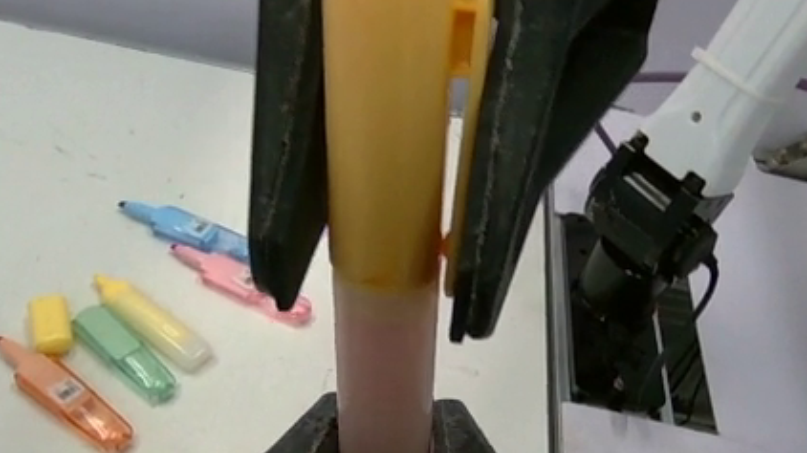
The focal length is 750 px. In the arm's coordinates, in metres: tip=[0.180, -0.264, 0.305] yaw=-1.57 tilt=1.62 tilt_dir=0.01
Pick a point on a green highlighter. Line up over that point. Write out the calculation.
Green highlighter: pixel (100, 331)
Going straight down, the gripper lands at: (393, 414)
Error right in the image: about -0.160 m
Error up in the image: about 0.236 m
Image right, in the arm's axes = (cos(yaw), sin(yaw)) = (cos(-1.57), sin(-1.57)) = (0.001, -1.000)
Image up, in the arm's axes = (-sin(yaw), cos(yaw)) = (1.000, 0.001)
Move = error right * image right + error up * image up = -0.160 * (0.001, -1.000) + 0.236 * (1.000, 0.001) = (0.236, 0.160) m
New position = tip + move = (0.180, -0.264) + (0.236, 0.160) = (0.416, -0.104) m
Distance to move = sqrt(0.236^2 + 0.160^2) = 0.285 m
Lined up to begin with (within 0.02 m)? 0.285 >= 0.02, so no
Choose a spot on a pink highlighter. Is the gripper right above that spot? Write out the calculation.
Pink highlighter: pixel (224, 274)
Going straight down, the gripper lands at: (393, 414)
Error right in the image: about -0.093 m
Error up in the image: about 0.304 m
Image right, in the arm's axes = (cos(yaw), sin(yaw)) = (cos(-1.57), sin(-1.57)) = (0.001, -1.000)
Image up, in the arm's axes = (-sin(yaw), cos(yaw)) = (1.000, 0.001)
Move = error right * image right + error up * image up = -0.093 * (0.001, -1.000) + 0.304 * (1.000, 0.001) = (0.304, 0.093) m
New position = tip + move = (0.180, -0.264) + (0.304, 0.093) = (0.484, -0.171) m
Distance to move = sqrt(0.304^2 + 0.093^2) = 0.318 m
Lined up (within 0.02 m)? 0.318 >= 0.02, so no
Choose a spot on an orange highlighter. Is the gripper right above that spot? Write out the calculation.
Orange highlighter: pixel (41, 375)
Going straight down, the gripper lands at: (393, 414)
Error right in the image: about -0.184 m
Error up in the image: about 0.196 m
Image right, in the arm's axes = (cos(yaw), sin(yaw)) = (cos(-1.57), sin(-1.57)) = (0.001, -1.000)
Image up, in the arm's axes = (-sin(yaw), cos(yaw)) = (1.000, 0.001)
Move = error right * image right + error up * image up = -0.184 * (0.001, -1.000) + 0.196 * (1.000, 0.001) = (0.196, 0.184) m
New position = tip + move = (0.180, -0.264) + (0.196, 0.184) = (0.376, -0.080) m
Distance to move = sqrt(0.196^2 + 0.184^2) = 0.269 m
Lined up (within 0.02 m)? 0.269 >= 0.02, so no
